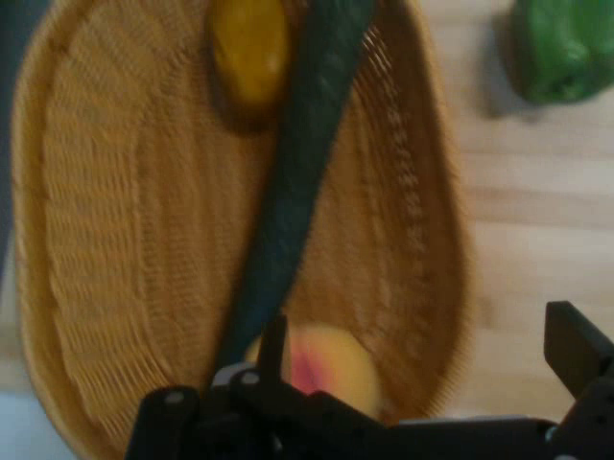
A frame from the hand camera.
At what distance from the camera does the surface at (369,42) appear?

15 inches.

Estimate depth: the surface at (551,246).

15 inches.

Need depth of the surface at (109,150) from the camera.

16 inches.

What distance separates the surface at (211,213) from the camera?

16 inches.

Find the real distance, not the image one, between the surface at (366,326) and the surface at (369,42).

7 inches.

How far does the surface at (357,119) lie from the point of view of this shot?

16 inches.

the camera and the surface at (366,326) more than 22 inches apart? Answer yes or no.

No.

